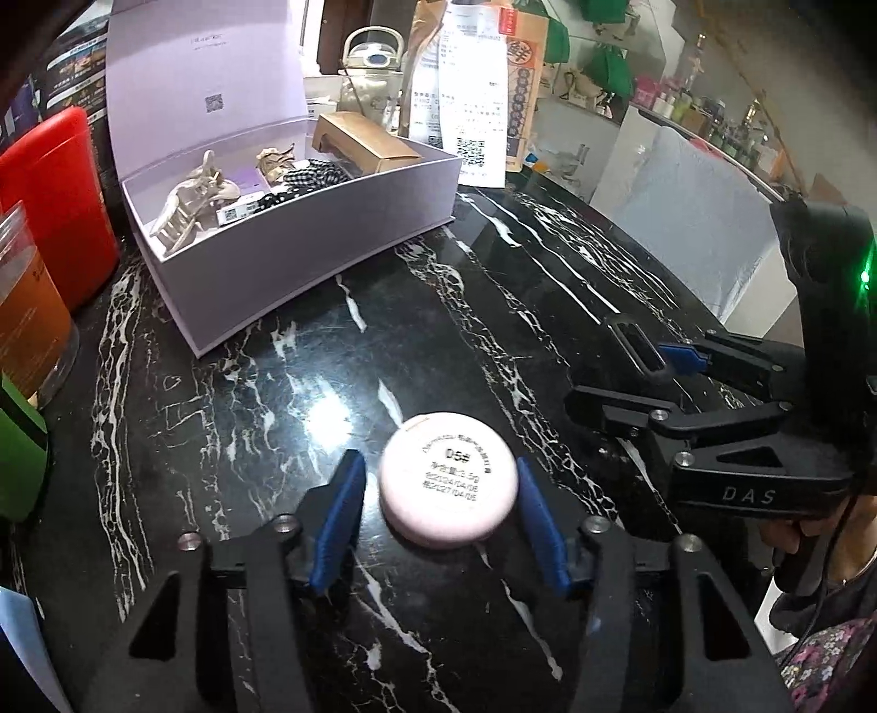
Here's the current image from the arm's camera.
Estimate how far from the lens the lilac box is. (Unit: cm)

18.0 cm

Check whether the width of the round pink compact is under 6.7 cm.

Yes

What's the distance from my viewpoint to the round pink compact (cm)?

10.4 cm

